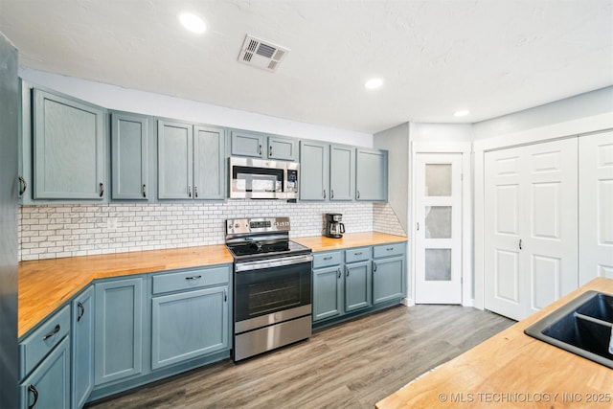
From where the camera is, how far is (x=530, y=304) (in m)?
2.78

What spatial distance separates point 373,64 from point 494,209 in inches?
98.4

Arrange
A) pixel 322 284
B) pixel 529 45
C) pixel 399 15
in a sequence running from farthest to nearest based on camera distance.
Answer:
pixel 322 284, pixel 529 45, pixel 399 15

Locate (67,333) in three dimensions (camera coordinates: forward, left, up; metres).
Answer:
(1.41, 1.41, -0.76)

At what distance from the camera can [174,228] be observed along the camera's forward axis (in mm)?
2523

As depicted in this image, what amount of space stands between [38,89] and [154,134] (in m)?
0.73

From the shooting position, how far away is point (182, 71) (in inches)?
79.6

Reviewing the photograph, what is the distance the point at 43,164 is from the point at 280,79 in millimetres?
1833

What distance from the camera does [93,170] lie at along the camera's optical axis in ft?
6.27

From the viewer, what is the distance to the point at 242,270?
214 centimetres

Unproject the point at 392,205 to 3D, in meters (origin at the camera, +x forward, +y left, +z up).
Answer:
(3.58, -1.29, -0.01)

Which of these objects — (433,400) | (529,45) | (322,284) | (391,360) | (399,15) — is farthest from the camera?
(322,284)

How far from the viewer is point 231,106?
2781 millimetres

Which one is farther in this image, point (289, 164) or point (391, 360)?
point (289, 164)

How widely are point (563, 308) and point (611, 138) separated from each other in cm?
206

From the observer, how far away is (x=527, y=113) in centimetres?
276

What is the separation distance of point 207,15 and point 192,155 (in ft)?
4.09

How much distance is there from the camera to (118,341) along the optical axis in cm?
177

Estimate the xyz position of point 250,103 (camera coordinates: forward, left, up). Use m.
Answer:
(2.69, 0.63, 1.13)

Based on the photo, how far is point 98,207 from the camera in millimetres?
2209

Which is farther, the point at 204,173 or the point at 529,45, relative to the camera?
the point at 204,173

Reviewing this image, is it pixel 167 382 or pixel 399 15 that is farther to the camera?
pixel 167 382

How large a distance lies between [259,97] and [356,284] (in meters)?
2.41
